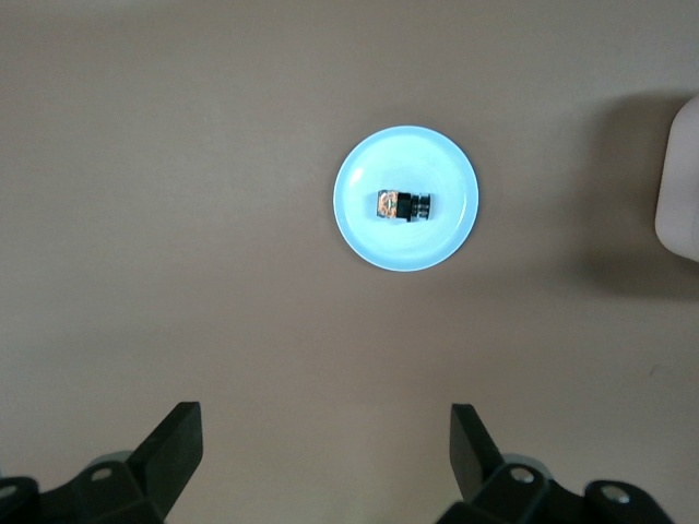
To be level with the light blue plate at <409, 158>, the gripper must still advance 39.8 cm.
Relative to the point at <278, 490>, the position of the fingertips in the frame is higher.
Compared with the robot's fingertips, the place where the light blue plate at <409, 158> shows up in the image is higher.
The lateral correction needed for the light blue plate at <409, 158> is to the right.
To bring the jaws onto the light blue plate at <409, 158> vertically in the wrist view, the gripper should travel 16.7 cm up.
